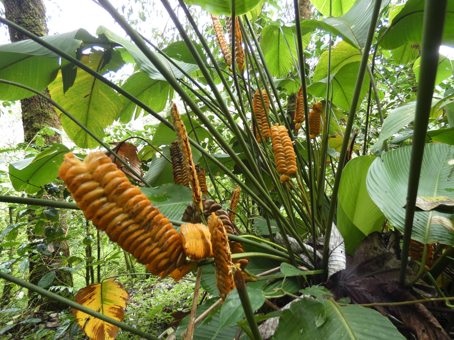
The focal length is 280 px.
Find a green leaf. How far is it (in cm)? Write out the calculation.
Pixel: (145, 60)
Edges: (96, 32), (190, 73)
Size in pixels = sqrt((190 - 96)^2 + (73 - 32)^2) = 103 px
True size ≈ 38.8 cm
Distance = focal length * true size / size in pixels = 280 * 38.8 / 103 = 105.5 cm
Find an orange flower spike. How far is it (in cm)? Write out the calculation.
Pixel: (315, 120)
Edges: (313, 138), (318, 102)
Size in pixels = sqrt((318 - 313)^2 + (138 - 102)^2) = 36 px
True size ≈ 16.9 cm
Distance = focal length * true size / size in pixels = 280 * 16.9 / 36 = 131.4 cm
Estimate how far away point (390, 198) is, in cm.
90.3
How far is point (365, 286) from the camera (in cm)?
88.7
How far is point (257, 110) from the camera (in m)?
1.244
